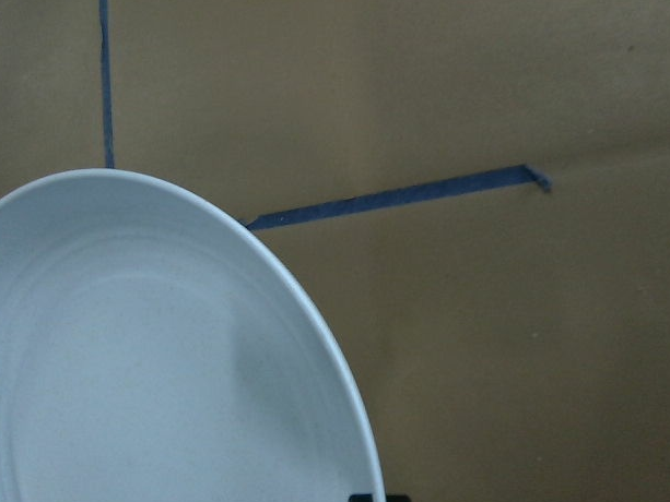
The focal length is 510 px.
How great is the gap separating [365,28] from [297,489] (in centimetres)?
24.7

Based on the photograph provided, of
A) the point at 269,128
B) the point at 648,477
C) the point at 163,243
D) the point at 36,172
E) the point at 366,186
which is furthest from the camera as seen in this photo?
the point at 36,172

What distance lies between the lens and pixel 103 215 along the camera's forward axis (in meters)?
0.186

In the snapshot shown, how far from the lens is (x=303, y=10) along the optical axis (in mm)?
313

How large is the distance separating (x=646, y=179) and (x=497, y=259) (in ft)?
0.247

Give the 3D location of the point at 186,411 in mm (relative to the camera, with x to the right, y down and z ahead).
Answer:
(-55, 59, 185)

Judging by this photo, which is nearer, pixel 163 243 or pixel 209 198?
pixel 163 243

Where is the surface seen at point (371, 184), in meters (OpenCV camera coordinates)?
(0.020, -0.037, 0.286)

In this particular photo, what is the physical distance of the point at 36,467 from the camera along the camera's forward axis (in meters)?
0.211

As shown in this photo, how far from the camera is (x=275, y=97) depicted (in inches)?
12.42

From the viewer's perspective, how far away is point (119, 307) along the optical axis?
0.195 meters

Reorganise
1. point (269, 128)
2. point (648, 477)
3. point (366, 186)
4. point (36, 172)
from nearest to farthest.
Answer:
point (648, 477)
point (366, 186)
point (269, 128)
point (36, 172)

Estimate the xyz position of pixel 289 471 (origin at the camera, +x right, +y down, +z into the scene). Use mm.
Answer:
(-15, 74, 169)

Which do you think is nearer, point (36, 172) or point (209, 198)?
point (209, 198)

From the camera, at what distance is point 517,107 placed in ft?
0.847

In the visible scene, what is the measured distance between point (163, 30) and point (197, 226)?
243 millimetres

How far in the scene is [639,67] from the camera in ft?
0.783

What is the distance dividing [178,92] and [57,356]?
20.7cm

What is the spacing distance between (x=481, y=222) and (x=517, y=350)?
6.7cm

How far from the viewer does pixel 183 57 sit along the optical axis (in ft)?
1.139

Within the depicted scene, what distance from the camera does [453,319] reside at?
0.859 ft

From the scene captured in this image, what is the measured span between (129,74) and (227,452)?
0.294 metres
